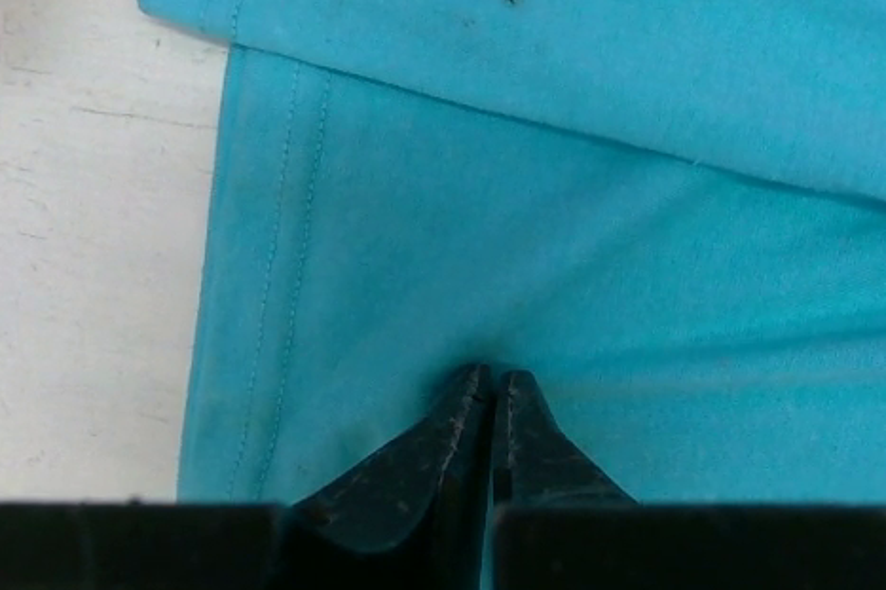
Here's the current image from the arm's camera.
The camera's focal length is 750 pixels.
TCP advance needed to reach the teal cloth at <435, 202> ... 1 in
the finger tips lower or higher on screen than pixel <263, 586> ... higher
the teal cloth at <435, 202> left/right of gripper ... left
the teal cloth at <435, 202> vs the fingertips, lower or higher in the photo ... higher
